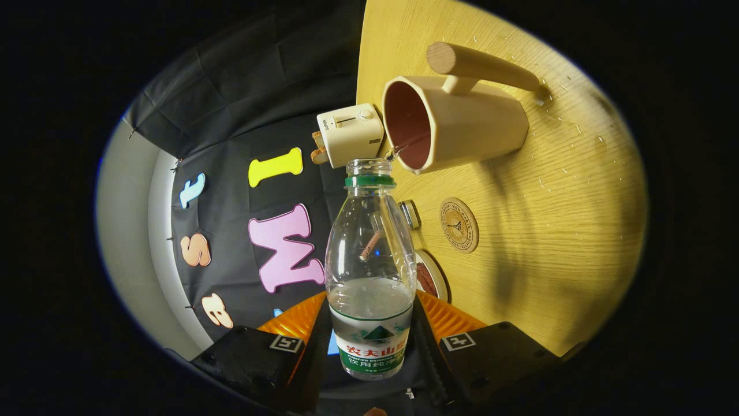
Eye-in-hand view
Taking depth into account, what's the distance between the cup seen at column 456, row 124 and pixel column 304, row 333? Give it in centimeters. 16.4 centimeters
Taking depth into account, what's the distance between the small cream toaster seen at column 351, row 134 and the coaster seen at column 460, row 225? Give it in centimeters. 33.5 centimeters
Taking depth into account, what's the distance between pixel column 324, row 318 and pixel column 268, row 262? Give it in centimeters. 70.5 centimeters
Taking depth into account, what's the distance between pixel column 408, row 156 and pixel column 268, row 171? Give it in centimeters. 82.0 centimeters
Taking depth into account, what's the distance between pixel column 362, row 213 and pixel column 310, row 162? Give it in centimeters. 77.2 centimeters
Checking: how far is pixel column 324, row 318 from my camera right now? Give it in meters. 0.100 meters
